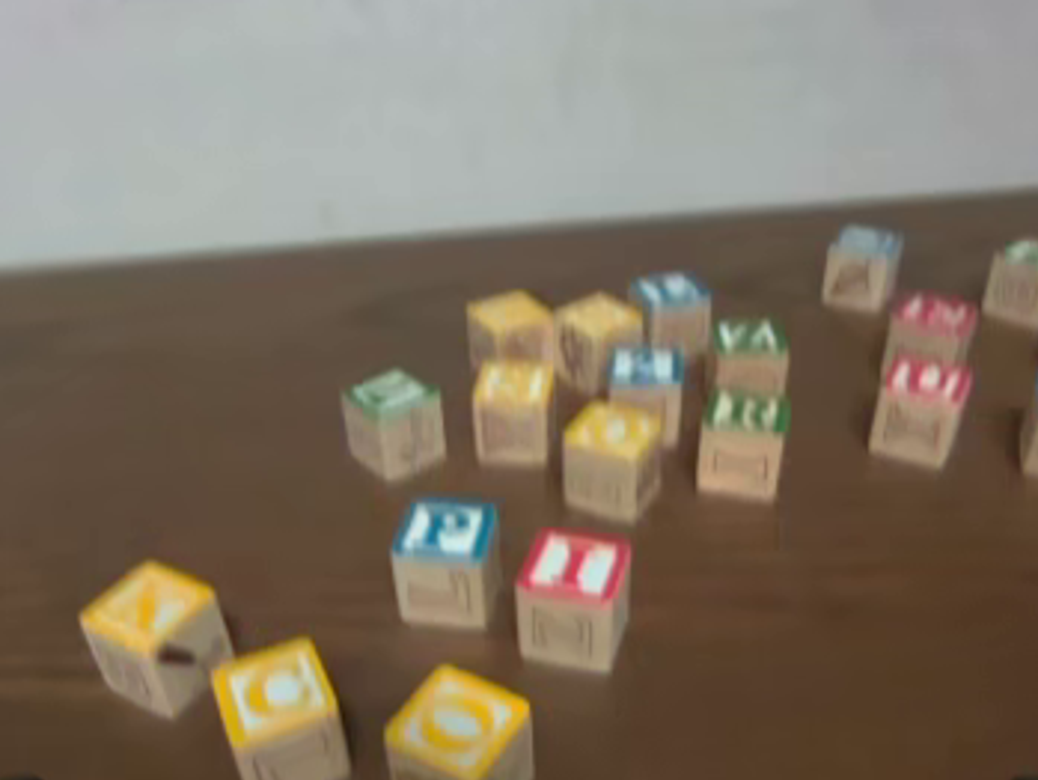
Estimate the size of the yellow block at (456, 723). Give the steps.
Actual size ~ 2.9 cm
Endpoints: (408, 700), (503, 745)
Size in the image = sqrt((503 - 408)**2 + (745 - 700)**2) = 105 px
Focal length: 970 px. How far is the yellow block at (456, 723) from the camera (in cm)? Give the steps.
Depth = focal length * actual size / size in the image = 970 * 2.9 / 105 = 26.8 cm
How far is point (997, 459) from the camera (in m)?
0.39
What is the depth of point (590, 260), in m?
0.55
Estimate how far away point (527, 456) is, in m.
0.39
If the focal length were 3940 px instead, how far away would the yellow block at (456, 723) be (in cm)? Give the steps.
Depth = focal length * actual size / size in the image = 3940 * 2.9 / 105 = 108.8 cm
